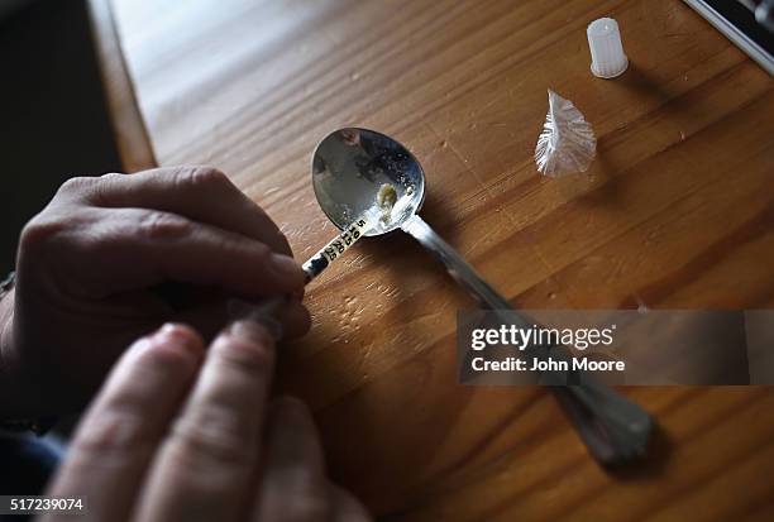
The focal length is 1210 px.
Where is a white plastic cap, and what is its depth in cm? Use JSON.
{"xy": [606, 48], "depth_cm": 43.7}
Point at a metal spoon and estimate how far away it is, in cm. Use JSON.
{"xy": [399, 168], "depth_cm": 44.0}
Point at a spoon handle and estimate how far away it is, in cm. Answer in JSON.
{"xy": [581, 400], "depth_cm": 37.1}
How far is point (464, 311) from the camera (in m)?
0.402
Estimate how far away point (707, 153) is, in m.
0.412
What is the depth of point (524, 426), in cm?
37.5
